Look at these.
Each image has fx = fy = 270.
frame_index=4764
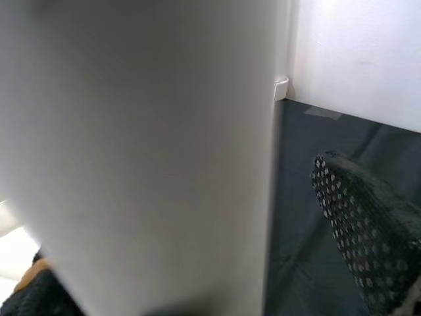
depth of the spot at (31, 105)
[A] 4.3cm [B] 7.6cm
A
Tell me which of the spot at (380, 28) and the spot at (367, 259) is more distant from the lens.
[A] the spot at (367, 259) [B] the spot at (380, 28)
B
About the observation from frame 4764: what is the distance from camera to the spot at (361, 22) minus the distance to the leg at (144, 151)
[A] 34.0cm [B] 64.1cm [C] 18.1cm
A
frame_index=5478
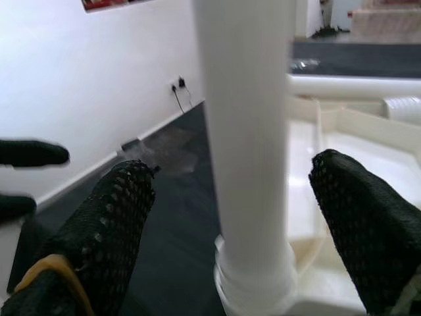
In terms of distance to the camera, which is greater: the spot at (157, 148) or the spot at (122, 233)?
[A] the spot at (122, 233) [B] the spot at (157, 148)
B
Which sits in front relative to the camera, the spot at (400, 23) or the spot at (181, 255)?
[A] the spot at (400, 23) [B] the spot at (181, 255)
B
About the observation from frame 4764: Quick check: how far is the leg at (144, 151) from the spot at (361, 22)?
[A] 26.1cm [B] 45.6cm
B
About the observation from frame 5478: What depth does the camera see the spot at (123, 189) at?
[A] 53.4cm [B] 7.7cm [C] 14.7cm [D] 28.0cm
B
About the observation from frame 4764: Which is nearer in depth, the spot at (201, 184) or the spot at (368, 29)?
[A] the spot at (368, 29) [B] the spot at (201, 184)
B
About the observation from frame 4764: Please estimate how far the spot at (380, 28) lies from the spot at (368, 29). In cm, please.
1.7cm
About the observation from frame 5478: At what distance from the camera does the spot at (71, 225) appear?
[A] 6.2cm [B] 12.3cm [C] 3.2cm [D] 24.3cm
A
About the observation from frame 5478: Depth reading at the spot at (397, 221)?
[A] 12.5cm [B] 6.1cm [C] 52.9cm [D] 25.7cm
B
